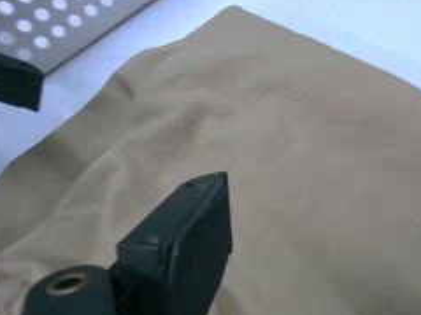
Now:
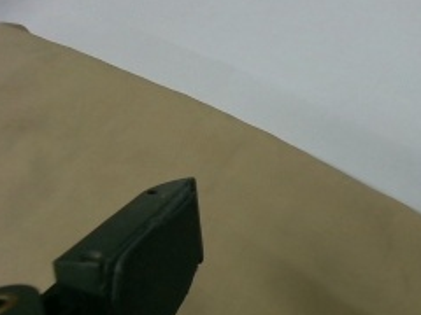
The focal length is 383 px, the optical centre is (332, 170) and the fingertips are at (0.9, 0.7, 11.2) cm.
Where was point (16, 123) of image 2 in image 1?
[263, 84]
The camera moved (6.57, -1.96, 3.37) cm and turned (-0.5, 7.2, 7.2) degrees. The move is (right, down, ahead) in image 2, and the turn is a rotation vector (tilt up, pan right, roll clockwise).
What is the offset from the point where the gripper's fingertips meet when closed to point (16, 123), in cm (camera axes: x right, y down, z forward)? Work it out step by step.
Same point in image 1: (263, 84)
Lens distortion: small
Without the rotation = (263, 84) rotated by (0.5, -7.2, -7.2) degrees = (201, 90)
Shift in x = 201 − 16 = 185 px
Pixels from centre = 201 − 332 = -131 px
Depth = (focal length × move right − pixels from centre × move ahead) ÷ shift = (383 × 6.57 − (-131) × 3.37) ÷ 185 = (2516.31 − (-441.47)) ÷ 185 = 2957.78 ÷ 185 = 16.0 cm
Right of the camera ≈ -13.4 cm
Down from the camera ≈ -2.0 cm
Offset = (right, down, depth) − fingertips = (-13.4, -2.0, 16.0) − (0.9, 0.7, 11.2) = (-14.3, -2.7, 4.8) cm
If I closed now, would that point be between the fingertips? no
